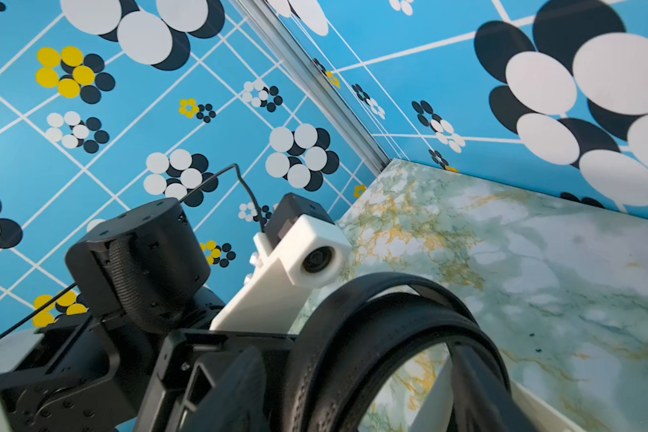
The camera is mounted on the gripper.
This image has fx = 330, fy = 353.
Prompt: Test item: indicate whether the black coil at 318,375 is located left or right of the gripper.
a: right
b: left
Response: b

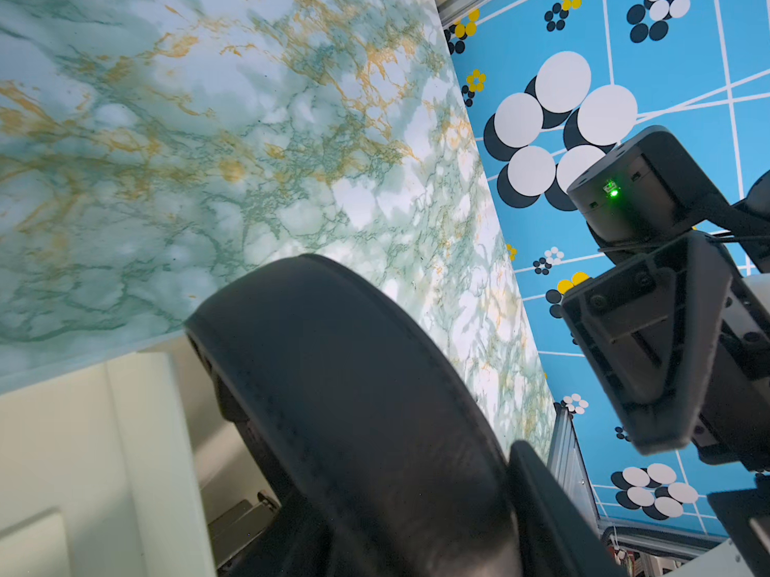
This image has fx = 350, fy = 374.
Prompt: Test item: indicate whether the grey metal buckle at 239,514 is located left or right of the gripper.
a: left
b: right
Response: a

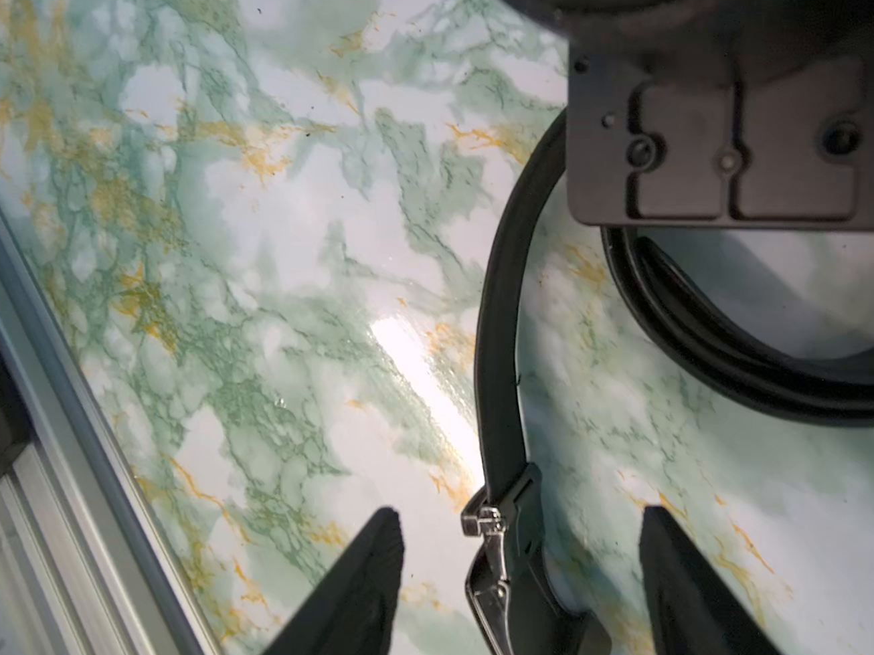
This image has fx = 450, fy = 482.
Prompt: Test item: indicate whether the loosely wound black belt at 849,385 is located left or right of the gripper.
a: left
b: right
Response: b

